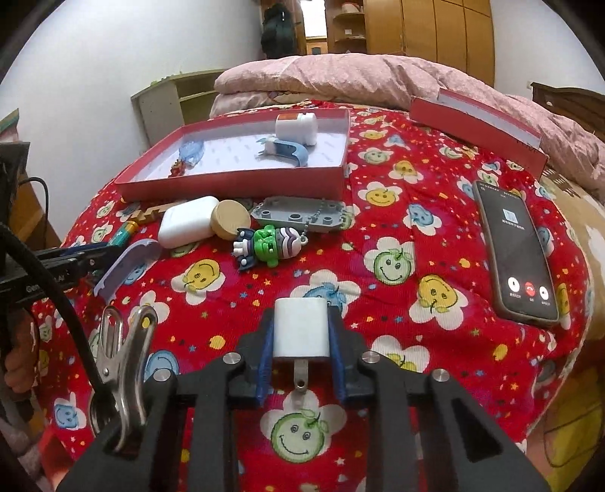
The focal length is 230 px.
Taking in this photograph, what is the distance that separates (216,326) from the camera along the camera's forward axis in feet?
0.420

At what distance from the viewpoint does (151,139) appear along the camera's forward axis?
47.47 inches

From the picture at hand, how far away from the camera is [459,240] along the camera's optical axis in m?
0.149

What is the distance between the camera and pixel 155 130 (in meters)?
1.157

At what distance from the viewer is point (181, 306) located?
137mm

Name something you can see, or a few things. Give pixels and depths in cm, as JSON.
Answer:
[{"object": "smooth white rounded charger plug", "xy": [301, 329], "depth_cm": 10.1}]

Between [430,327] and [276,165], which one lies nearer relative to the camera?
[430,327]

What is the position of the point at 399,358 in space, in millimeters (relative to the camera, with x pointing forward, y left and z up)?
(105, -50, -54)

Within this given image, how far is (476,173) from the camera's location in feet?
0.700

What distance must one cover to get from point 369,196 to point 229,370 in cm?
17.4

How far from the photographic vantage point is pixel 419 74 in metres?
0.530

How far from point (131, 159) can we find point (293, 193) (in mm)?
1578

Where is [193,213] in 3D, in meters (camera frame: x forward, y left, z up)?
(0.168, 0.088, 0.032)

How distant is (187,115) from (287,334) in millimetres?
1641

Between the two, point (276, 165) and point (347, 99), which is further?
point (347, 99)

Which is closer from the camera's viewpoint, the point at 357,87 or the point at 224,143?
the point at 224,143

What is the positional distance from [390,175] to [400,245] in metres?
0.096

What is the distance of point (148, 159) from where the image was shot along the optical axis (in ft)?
0.881
